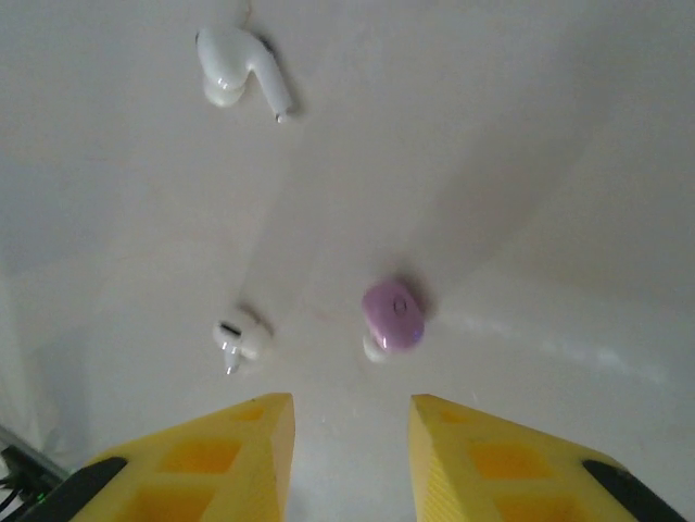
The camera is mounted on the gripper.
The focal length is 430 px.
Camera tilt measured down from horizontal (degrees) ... 52
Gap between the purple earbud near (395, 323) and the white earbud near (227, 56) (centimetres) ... 5.4
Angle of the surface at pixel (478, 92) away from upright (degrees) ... 90
